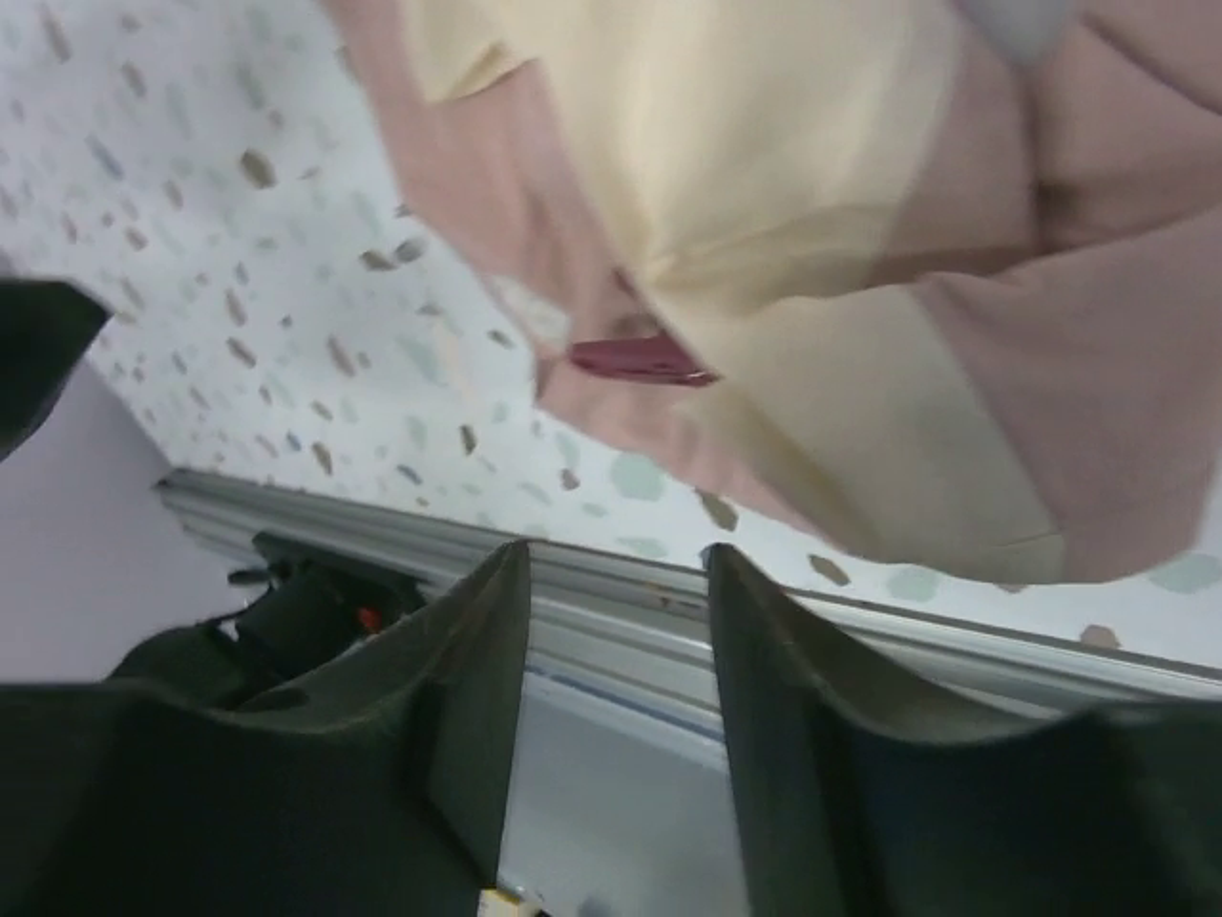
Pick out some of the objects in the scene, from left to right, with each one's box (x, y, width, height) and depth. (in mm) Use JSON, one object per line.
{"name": "pink and cream cloth", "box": [328, 0, 894, 583], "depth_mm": 113}
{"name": "dark red object", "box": [569, 334, 147, 54], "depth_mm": 167}

